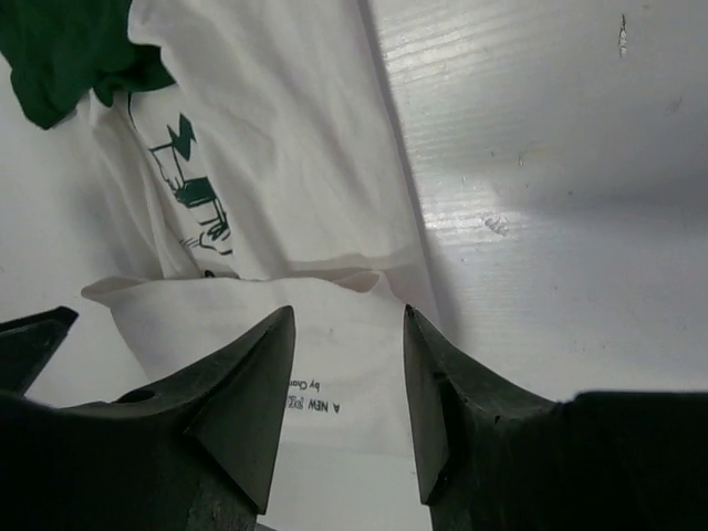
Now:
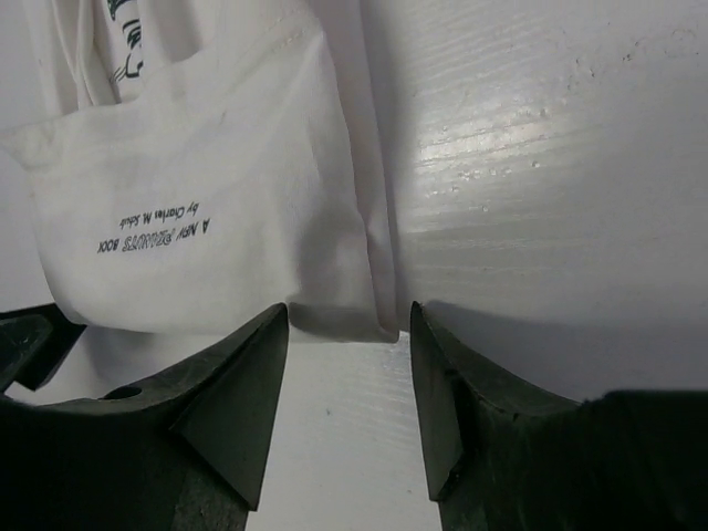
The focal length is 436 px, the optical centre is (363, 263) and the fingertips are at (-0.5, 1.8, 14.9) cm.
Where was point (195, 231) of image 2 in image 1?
[327, 409]
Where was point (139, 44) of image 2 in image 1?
[222, 241]
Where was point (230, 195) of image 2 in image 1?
[355, 393]
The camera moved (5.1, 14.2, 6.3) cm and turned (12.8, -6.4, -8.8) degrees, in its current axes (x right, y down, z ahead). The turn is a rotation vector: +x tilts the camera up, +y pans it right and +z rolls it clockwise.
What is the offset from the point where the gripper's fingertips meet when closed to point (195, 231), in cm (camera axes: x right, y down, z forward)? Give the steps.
Match in image 1: (327, 409)
Lens distortion: small
Without the rotation = (327, 409) rotated by (-12.8, 6.4, 8.8) degrees = (342, 522)
Shift in y = 522 - 231 = 291 px
Pixels from centre = 522 - 263 = 259 px
Depth = (focal length × move down - pixels from centre × move ahead) / shift = (436 × 14.2 - 259 × 6.3) / 291 = (6191.2 - 1631.7) / 291 = 4559.5 / 291 = 15.7 cm
Right of the camera = (x - centre x) × depth / focal length = (195 - 363) × 15.7 / 436 = -6.0 cm
Down from the camera = (y - centre y) × depth / focal length = (231 - 263) × 15.7 / 436 = -1.2 cm
Offset = (right, down, depth) - fingertips = (-6.0, -1.2, 15.7) - (-0.5, 1.8, 14.9) = (-5.5, -3.0, 0.8) cm
Between the fingers? no
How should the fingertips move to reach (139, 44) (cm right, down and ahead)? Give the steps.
Match in image 1: (222, 241)
Lens distortion: small
Without the rotation = (222, 241) rotated by (-12.8, 6.4, 8.8) degrees = (271, 321)
Shift in y = 321 - 44 = 277 px
Pixels from centre = 321 - 263 = 58 px
Depth = (focal length × move down - pixels from centre × move ahead) / shift = (436 × 14.2 - 58 × 6.3) / 277 = (6191.2 - 365.4) / 277 = 5825.8 / 277 = 21.0 cm
Right of the camera ≈ -10.9 cm
Down from the camera ≈ -10.7 cm
Offset = (right, down, depth) - fingertips = (-10.9, -10.7, 21.0) - (-0.5, 1.8, 14.9) = (-10.4, -12.5, 6.1) cm
Between the fingers? no
